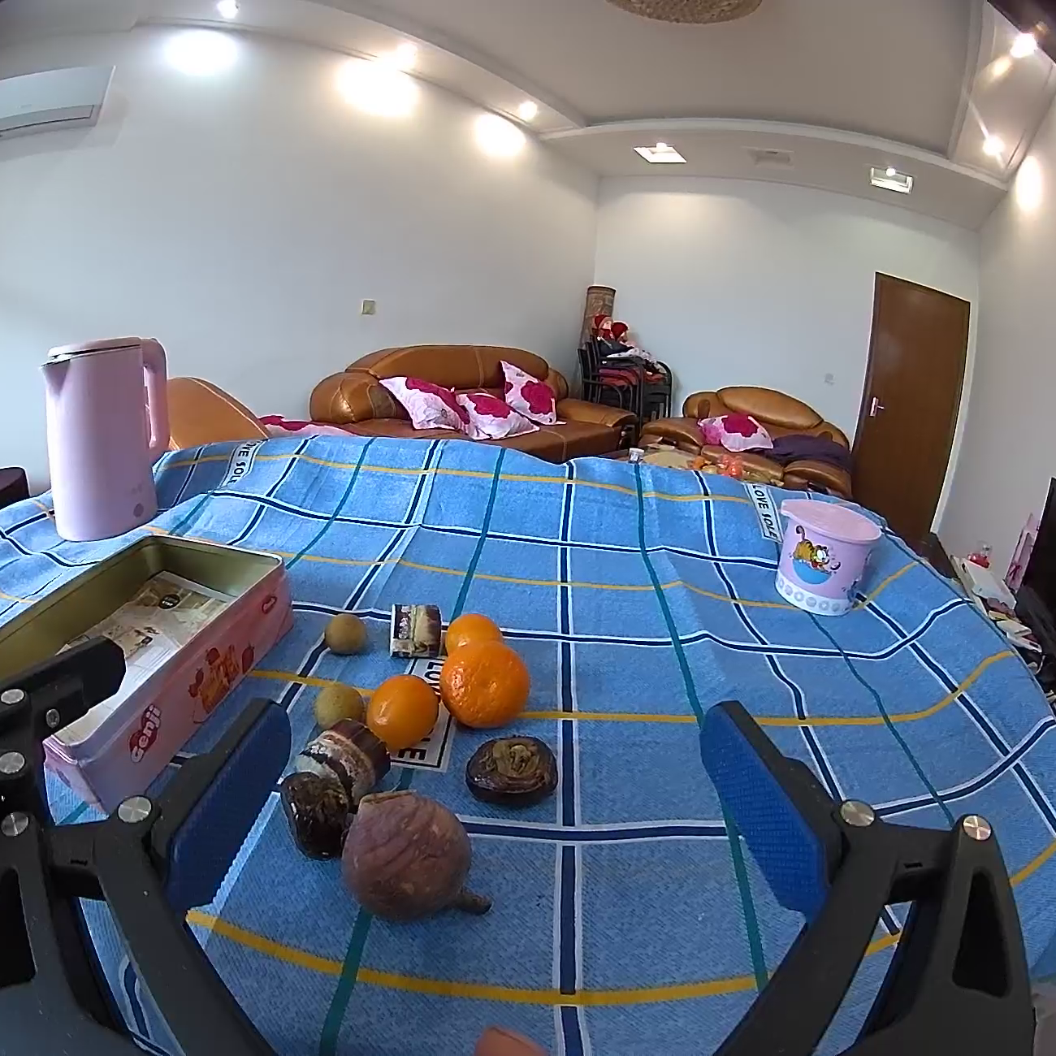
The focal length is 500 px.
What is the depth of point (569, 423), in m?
3.25
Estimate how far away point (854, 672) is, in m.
0.30
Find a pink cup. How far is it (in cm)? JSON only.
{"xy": [825, 565], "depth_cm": 37.0}
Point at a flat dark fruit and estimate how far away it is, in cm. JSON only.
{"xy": [512, 768], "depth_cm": 21.0}
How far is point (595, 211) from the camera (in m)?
3.88
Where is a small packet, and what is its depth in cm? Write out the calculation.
Pixel: (417, 628)
Endpoints: (415, 604), (415, 659)
Apparent size = 659 - 604 = 55 px
Actual size ≈ 3.4 cm
Distance = focal length * actual size / apparent size = 500 * 3.4 / 55 = 30.9 cm
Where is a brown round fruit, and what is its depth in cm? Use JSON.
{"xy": [407, 854], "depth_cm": 14.2}
